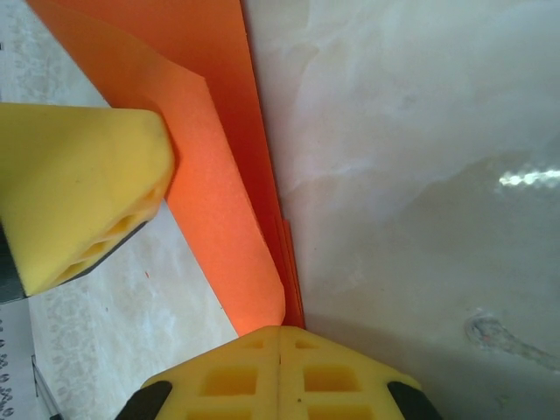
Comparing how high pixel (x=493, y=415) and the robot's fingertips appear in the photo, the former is lower.
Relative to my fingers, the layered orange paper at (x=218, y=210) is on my left.
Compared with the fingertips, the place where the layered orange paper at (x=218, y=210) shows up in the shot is higher.
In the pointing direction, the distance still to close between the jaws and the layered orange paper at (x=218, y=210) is 19 mm.
